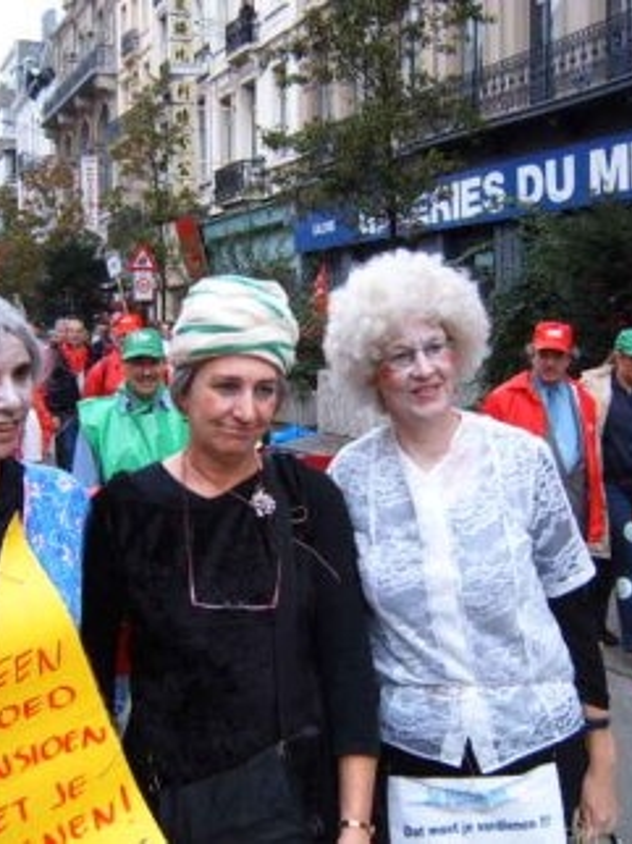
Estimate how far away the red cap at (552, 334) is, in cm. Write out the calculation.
Endpoints: (531, 337), (574, 337)
True size ≈ 20.0 cm
Size in the image = 574 - 531 = 43 px
Focal length ≈ 1200 px
Depth = focal length · true size / size in the image = 1200 · 20.0 / 43 = 558.1 cm
